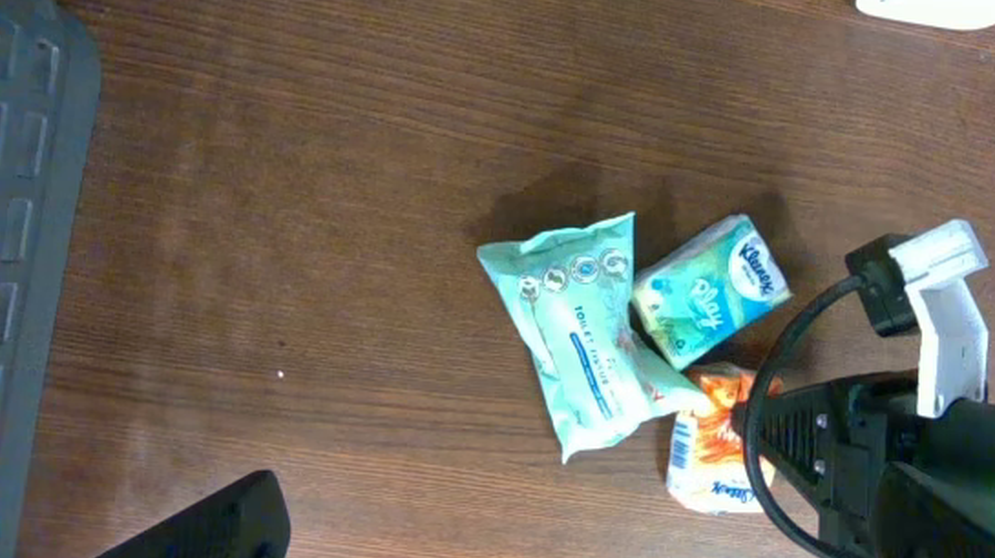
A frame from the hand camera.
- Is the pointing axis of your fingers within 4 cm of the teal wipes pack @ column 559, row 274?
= no
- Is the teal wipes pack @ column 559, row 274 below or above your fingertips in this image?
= above
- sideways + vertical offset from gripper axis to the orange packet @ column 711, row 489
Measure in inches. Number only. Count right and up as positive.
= [2.7, -6.4]
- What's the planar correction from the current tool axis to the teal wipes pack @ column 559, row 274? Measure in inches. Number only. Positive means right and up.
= [-0.5, -1.9]
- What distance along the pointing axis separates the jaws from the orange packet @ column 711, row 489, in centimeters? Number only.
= 16.7
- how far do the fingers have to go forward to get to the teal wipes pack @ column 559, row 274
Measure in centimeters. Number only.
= 19.6
